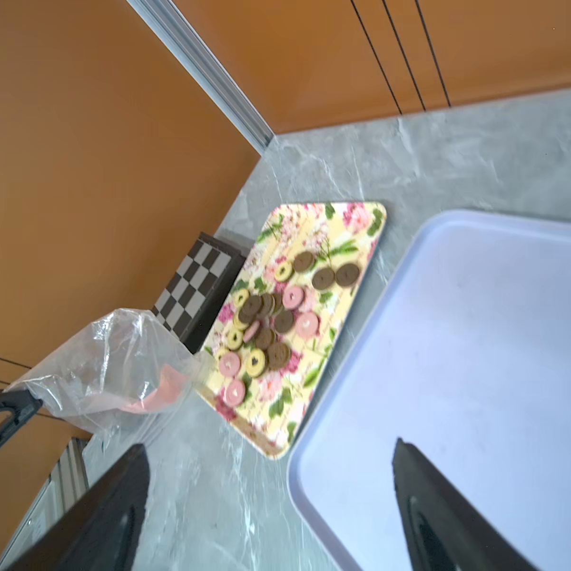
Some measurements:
Q1. The gripper must shift which way to line up with the flowered tray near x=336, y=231, left or right? Answer in a sentence.
A1. From the hand's current position, the flowered tray is to the right.

Q2. how far forward must the claw go to be level with the flowered tray
Answer in a sentence.
A2. The forward distance from the fingertips along the gripper's pointing direction to the flowered tray is 35.5 centimeters.

